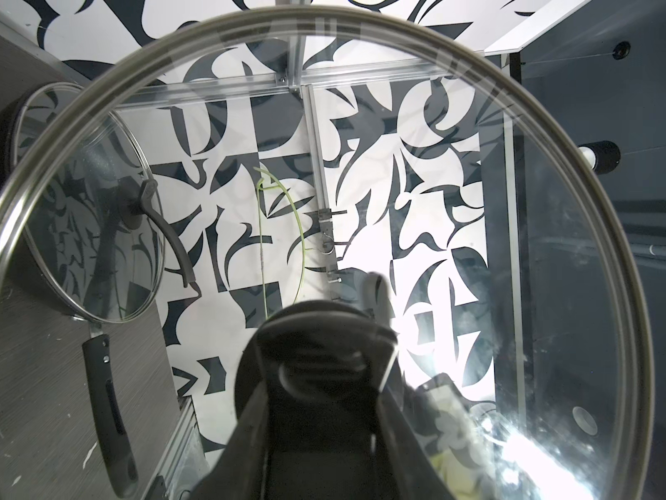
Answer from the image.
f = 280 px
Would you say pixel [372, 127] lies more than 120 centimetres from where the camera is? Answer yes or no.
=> No.
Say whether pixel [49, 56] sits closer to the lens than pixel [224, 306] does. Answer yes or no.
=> Yes.
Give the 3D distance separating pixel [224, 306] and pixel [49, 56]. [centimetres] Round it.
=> About 56 centimetres.
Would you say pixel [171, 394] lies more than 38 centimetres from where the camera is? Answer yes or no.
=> Yes.
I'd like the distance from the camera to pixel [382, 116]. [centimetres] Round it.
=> About 75 centimetres.
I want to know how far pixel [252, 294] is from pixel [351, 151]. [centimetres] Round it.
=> About 44 centimetres.
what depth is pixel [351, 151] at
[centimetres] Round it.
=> About 74 centimetres.
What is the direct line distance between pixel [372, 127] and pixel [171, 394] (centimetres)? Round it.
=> About 82 centimetres.
